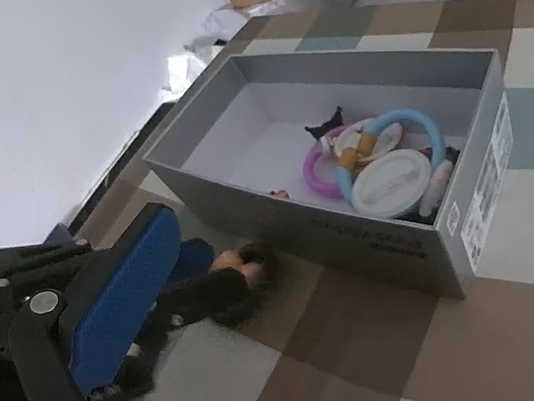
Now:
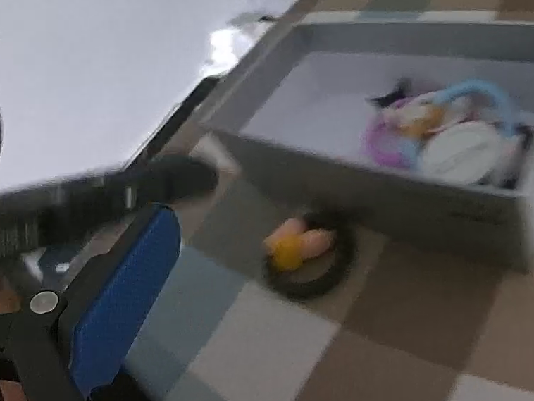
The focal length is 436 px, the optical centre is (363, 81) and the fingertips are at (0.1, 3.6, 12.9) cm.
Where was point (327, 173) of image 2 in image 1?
[264, 207]
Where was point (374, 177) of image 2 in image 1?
[302, 213]
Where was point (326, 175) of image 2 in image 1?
[263, 208]
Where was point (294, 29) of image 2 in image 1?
[230, 62]
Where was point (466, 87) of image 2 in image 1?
[396, 115]
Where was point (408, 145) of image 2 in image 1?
[342, 174]
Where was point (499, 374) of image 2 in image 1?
[438, 399]
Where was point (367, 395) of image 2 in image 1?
out of view
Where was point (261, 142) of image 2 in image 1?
[199, 177]
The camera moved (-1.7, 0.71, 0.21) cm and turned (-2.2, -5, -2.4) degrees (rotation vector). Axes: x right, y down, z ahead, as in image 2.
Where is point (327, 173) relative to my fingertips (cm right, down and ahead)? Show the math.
Same point in image 1: (264, 207)
Lens distortion: too large to triangulate
Depth: about 19.1 cm
Right of the camera = (x - centre x) * depth / focal length = (327 - 363) * 19.1 / 436 = -1.6 cm
Down from the camera = (y - centre y) * depth / focal length = (173 - 81) * 19.1 / 436 = 4.0 cm
Offset = (right, down, depth) - fingertips = (-1.6, 4.0, 19.1) - (0.1, 3.6, 12.9) = (-1.7, 0.4, 6.2) cm
Between the fingers? no
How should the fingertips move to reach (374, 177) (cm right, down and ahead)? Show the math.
Same point in image 1: (302, 213)
Lens distortion: too large to triangulate
Depth: about 17.0 cm
Right of the camera = (x - centre x) * depth / focal length = (374 - 363) * 17.0 / 436 = 0.4 cm
Down from the camera = (y - centre y) * depth / focal length = (177 - 81) * 17.0 / 436 = 3.7 cm
Offset = (right, down, depth) - fingertips = (0.4, 3.7, 17.0) - (0.1, 3.6, 12.9) = (0.3, 0.1, 4.1) cm
Between the fingers? no
